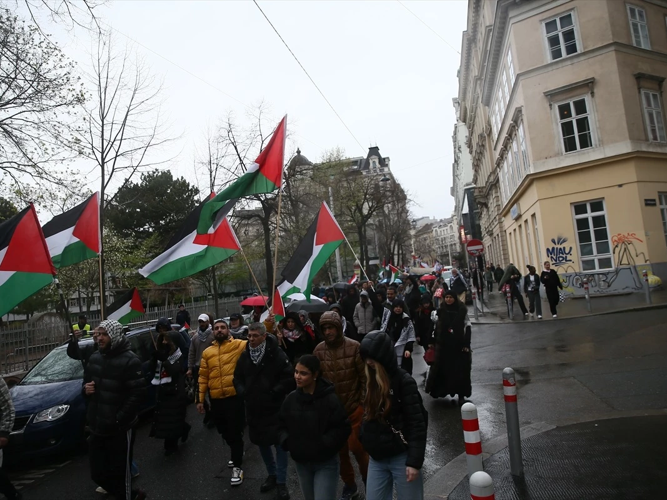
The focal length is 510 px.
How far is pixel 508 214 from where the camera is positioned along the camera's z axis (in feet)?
108

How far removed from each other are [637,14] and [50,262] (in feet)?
80.1

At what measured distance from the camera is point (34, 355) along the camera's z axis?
1264 centimetres

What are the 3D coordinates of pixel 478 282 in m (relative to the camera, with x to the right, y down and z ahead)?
(6.80, 1.54, 24.08)

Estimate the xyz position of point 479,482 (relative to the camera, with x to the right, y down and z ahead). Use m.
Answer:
(0.80, 1.27, 2.80)

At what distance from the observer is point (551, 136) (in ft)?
70.4

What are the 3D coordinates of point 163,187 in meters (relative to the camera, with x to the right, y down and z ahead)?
(-13.92, -5.09, 41.27)

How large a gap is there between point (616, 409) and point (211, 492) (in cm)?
515

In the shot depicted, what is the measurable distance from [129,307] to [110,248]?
2531 cm

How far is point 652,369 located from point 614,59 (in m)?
15.9

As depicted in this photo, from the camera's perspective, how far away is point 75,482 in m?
6.24

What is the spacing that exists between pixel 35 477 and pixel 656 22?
26663 mm

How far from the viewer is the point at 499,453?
5573mm

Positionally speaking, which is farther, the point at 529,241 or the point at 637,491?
the point at 529,241

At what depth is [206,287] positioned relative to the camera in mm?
47728

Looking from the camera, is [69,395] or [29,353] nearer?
[69,395]

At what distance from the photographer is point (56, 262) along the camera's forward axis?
23.7 ft

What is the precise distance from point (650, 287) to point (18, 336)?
20.8 meters

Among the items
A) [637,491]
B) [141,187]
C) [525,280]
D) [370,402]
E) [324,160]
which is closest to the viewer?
[370,402]

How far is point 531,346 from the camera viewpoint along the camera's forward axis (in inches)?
482

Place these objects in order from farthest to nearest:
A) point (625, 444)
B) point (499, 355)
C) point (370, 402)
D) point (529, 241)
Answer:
point (529, 241) → point (499, 355) → point (625, 444) → point (370, 402)

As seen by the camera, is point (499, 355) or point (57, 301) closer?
point (499, 355)

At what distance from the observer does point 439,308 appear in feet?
26.7
